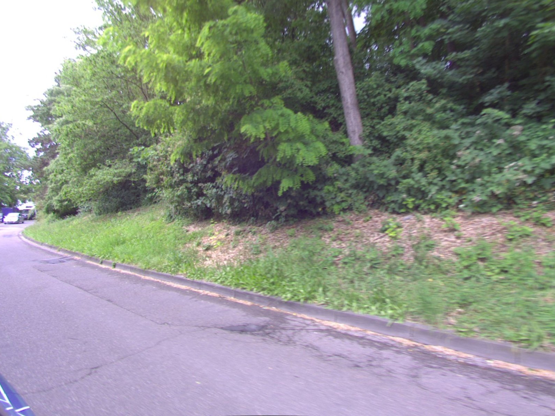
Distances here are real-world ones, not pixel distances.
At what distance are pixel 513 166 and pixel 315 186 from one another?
13.3ft

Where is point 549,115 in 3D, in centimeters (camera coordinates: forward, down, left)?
(689, -175, -531)

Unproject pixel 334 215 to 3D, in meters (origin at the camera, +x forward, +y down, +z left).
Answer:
(7.89, 0.17, -1.29)

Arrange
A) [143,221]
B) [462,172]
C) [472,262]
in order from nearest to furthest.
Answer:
[472,262]
[462,172]
[143,221]

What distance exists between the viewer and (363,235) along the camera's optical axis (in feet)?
21.9

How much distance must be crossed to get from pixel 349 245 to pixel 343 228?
1.93 ft

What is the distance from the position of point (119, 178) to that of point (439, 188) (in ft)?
45.8

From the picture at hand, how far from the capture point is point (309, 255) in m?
6.45

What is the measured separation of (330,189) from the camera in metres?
7.95

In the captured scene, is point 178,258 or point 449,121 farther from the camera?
point 178,258

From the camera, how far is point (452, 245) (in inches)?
217

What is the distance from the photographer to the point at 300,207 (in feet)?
26.7

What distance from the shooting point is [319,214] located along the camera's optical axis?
8.21 metres

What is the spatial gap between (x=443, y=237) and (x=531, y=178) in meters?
1.60

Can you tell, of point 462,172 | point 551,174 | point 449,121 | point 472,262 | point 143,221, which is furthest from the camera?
point 143,221

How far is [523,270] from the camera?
14.4ft

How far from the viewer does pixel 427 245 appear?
221 inches

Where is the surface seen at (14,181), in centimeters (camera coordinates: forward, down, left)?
(6698, -513, 5197)

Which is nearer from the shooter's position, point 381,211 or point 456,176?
point 456,176

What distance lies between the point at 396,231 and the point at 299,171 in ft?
8.89

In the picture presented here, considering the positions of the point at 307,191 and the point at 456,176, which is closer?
the point at 456,176

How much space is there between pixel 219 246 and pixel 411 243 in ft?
14.1

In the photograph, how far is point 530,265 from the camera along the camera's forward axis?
4440 mm
